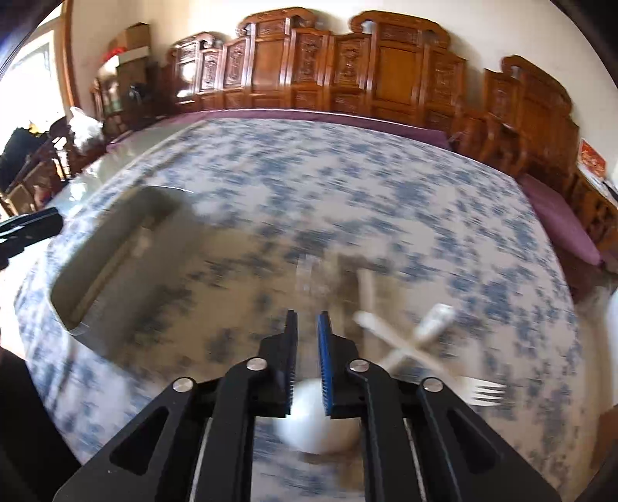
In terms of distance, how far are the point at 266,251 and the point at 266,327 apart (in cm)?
8.9

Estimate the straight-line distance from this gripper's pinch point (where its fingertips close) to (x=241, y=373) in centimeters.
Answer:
6.6

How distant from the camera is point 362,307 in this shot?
211 mm

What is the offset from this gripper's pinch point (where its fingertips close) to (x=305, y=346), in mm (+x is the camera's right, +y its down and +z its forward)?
(-3, 34, 58)

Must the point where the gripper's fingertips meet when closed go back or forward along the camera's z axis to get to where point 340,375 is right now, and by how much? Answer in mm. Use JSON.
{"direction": "back", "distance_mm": 58}

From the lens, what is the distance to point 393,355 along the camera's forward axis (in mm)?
179

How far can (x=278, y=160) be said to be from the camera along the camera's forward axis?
405mm

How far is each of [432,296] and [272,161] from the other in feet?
1.124

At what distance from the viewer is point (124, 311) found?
17.4cm

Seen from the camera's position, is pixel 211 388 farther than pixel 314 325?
No

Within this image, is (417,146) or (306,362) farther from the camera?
(417,146)

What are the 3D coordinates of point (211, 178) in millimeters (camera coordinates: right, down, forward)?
(-165, -143, 371)

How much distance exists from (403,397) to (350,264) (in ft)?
0.617

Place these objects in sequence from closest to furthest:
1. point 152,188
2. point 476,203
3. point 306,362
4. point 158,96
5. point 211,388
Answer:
1. point 211,388
2. point 306,362
3. point 152,188
4. point 476,203
5. point 158,96

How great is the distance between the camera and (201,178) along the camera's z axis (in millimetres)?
371

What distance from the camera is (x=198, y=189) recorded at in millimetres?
350

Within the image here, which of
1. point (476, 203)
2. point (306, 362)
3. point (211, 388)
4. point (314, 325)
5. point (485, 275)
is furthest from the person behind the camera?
point (476, 203)

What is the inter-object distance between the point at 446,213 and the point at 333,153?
0.241m

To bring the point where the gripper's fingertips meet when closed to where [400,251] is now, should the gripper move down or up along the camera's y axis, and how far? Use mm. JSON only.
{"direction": "up", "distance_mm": 47}

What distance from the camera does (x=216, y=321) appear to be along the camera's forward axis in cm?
20.0

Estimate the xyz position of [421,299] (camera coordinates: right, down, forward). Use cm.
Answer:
(11.3, 3.8, 21.5)

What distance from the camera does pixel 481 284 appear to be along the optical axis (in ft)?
0.734

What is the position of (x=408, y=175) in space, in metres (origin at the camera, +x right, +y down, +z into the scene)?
(0.179, -0.151, 0.377)

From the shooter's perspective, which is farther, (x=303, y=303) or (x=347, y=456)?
(x=303, y=303)

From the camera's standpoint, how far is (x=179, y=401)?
0.172 feet

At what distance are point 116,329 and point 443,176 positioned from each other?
21.70 inches

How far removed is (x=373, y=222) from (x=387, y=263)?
0.226 ft
